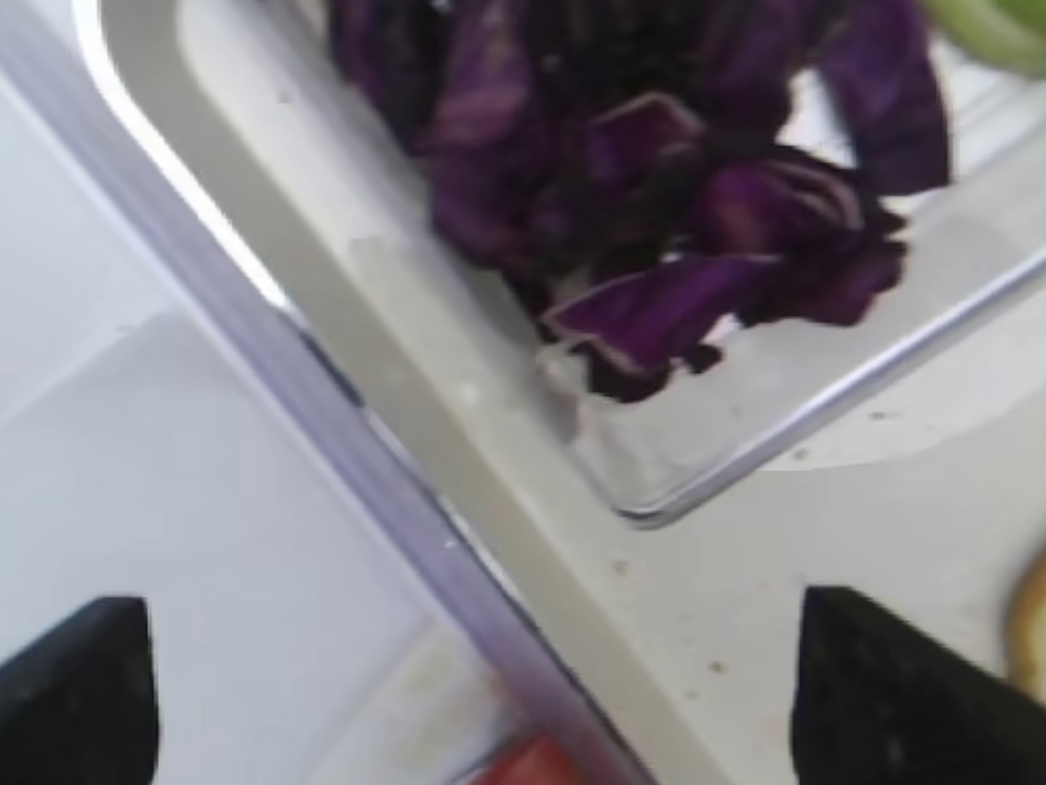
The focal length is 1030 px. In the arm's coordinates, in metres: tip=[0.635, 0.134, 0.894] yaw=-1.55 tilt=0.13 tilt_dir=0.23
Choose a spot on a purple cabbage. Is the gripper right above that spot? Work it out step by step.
Purple cabbage: at (640, 161)
Spot straight below the gripper: (483, 436)
Error right in the image ≈ 0.028 m
Error up in the image ≈ 0.056 m
Image right, in the arm's axes = (cos(yaw), sin(yaw)) = (cos(-1.55), sin(-1.55)) = (0.021, -1.000)
Image up, in the arm's axes = (-sin(yaw), cos(yaw)) = (1.000, 0.021)
Move = error right × image right + error up × image up = 0.028 × (0.021, -1.000) + 0.056 × (1.000, 0.021) = (0.057, -0.027) m
Target = tip + move = (0.635, 0.134) + (0.057, -0.027) = (0.692, 0.107) m
Length of the move = √(0.057² + (-0.027)²) = 0.063 m
Lined up (within 0.02 m)? 0.063 ≥ 0.02, so no
